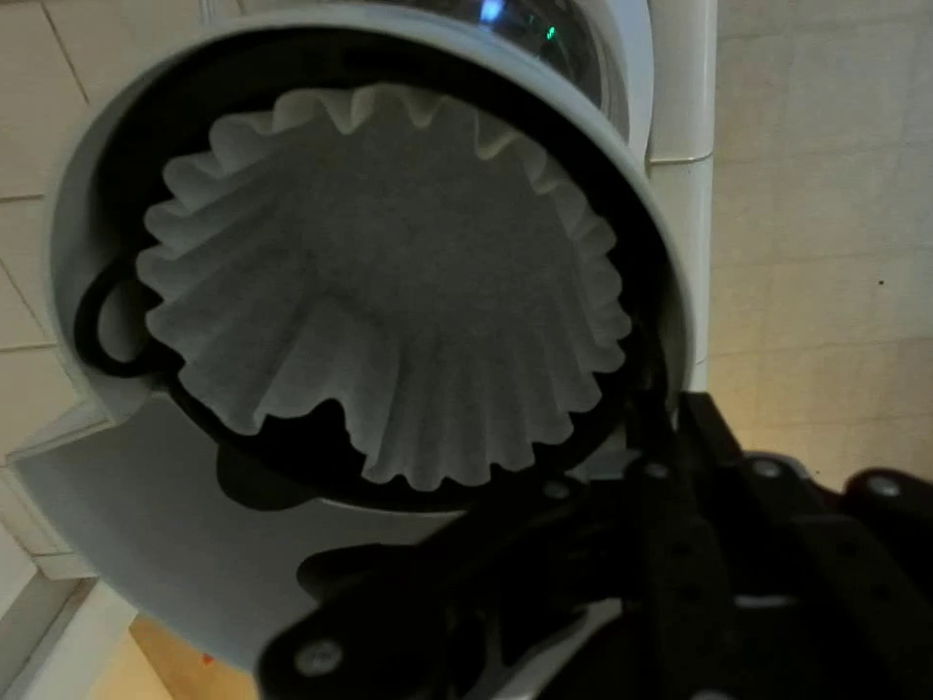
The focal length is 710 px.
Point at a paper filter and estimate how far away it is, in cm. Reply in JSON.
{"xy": [404, 244], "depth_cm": 21.9}
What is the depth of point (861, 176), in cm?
137.9
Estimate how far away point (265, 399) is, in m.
0.192
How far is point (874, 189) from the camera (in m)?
1.392
